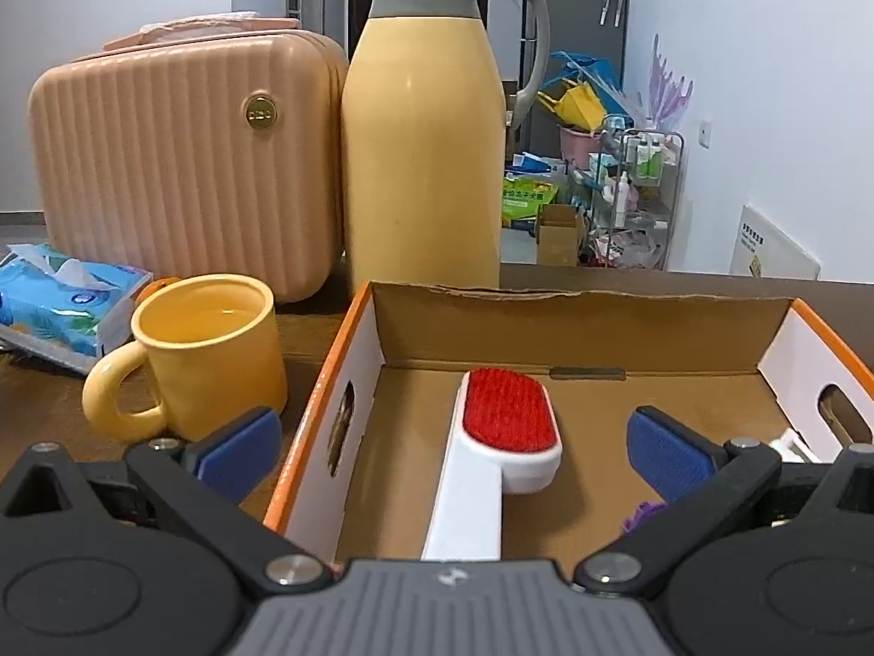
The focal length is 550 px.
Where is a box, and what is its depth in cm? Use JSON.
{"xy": [560, 227], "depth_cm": 210.0}
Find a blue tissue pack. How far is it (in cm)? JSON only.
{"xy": [63, 308], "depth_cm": 33.5}
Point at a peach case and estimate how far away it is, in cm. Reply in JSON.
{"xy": [156, 173], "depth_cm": 40.5}
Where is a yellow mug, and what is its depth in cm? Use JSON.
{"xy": [212, 348], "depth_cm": 28.5}
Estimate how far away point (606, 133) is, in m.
2.10
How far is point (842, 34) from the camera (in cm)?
88.4
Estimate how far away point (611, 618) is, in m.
0.05
